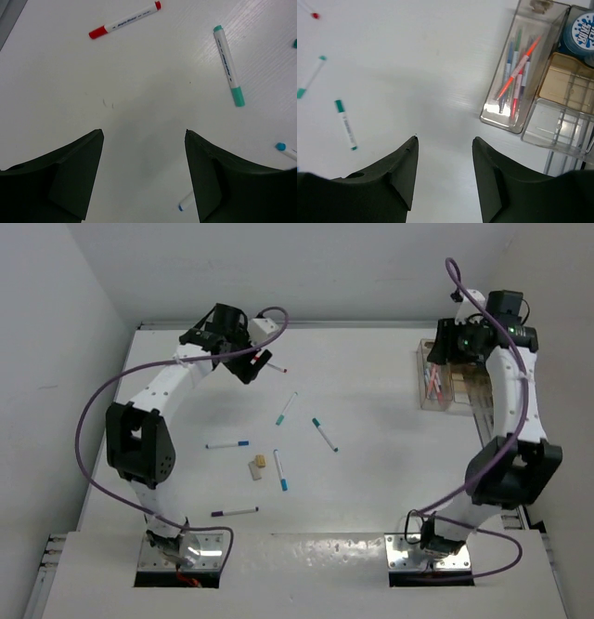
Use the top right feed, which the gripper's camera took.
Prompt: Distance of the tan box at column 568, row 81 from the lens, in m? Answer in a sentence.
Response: Seen from the camera, the tan box at column 568, row 81 lies at a depth of 0.361m.

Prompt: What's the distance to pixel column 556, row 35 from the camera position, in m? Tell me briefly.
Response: Pixel column 556, row 35 is at a depth of 0.304m.

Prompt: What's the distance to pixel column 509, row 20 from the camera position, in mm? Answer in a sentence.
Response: The camera sees pixel column 509, row 20 at a depth of 367mm.

